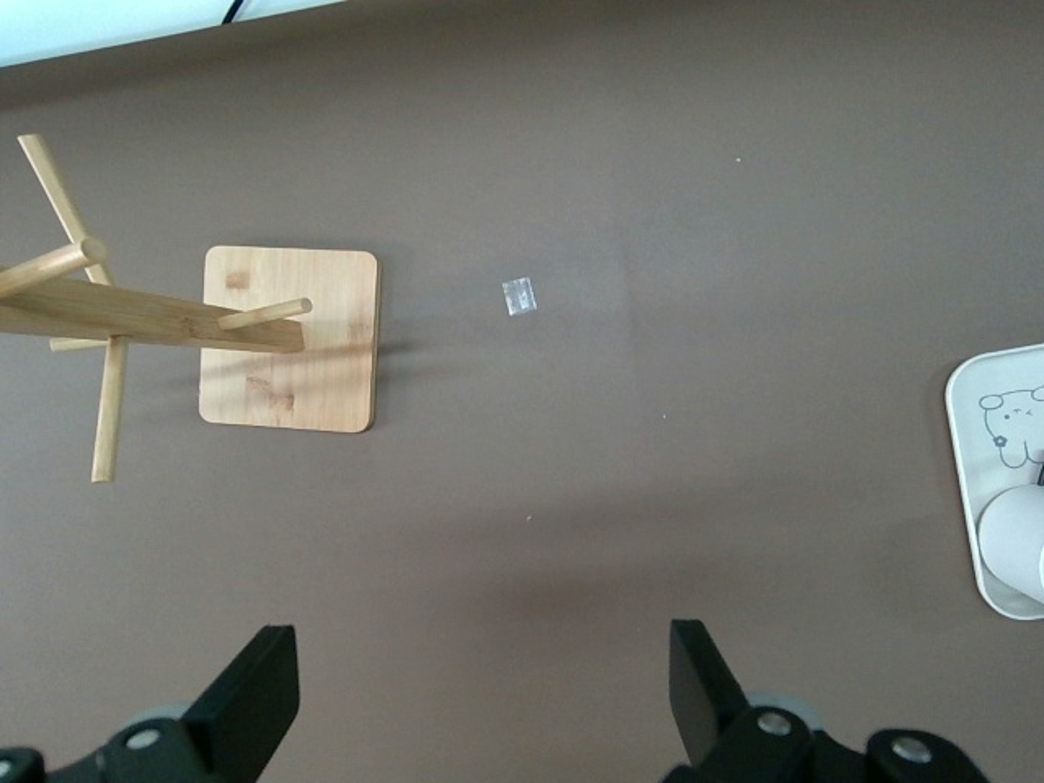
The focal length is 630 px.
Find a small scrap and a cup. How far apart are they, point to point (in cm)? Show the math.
Small scrap: at (517, 296), depth ≈ 54.6 cm
Cup: at (1015, 548), depth ≈ 49.4 cm
Gap across the image ≈ 44.4 cm
Depth gap = 54.6 − 49.4 = 5.2 cm
Total distance = √(gap across the image² + depth gap²) = √(44.4² + 5.2²) = 44.7 cm
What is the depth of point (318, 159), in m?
0.560
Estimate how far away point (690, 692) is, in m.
0.131
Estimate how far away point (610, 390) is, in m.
0.541
